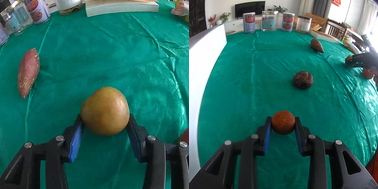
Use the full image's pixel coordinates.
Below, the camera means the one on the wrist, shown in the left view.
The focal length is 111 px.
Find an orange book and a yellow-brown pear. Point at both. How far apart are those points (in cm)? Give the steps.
Orange book: pixel (121, 5), depth: about 22.6 cm
Yellow-brown pear: pixel (104, 115), depth: about 8.7 cm
Gap across the image: about 24.0 cm
Depth gap = 22.6 - 8.7 = 13.9 cm
Straight-line distance = sqrt(gap across the image^2 + depth gap^2) = sqrt(24.0^2 + 13.9^2) = 27.7 cm
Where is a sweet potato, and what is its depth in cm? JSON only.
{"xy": [28, 74], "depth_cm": 14.6}
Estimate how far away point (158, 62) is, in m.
0.16
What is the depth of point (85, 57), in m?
0.18
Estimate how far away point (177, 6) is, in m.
0.20
